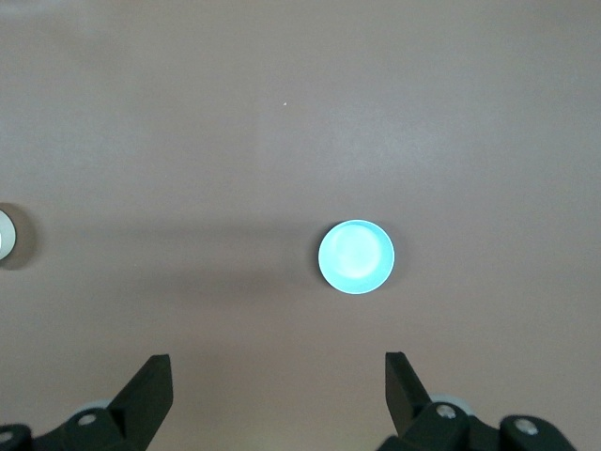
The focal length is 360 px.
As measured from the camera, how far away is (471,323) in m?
0.63

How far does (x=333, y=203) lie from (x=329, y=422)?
403mm

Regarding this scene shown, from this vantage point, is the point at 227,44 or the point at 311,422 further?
the point at 311,422

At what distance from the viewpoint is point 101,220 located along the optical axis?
635 millimetres

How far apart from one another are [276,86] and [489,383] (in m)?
0.64

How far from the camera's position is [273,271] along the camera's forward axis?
63.5 cm

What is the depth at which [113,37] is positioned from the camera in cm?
59.5

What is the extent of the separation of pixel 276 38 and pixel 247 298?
439 mm

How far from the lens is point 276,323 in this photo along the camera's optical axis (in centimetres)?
64.6

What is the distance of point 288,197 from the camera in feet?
2.03

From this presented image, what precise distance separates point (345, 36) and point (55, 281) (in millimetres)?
659

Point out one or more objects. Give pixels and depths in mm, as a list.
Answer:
- blue bowl (356, 256): 613 mm

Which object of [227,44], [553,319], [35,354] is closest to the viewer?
[227,44]

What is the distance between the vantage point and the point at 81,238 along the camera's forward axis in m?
0.64

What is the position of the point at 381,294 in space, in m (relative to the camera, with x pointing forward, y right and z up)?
(0.634, 0.137, -0.118)

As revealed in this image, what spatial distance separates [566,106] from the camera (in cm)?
58.2

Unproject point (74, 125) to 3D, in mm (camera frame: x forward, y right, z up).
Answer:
(616, -390, 174)

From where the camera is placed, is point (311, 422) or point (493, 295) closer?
point (493, 295)
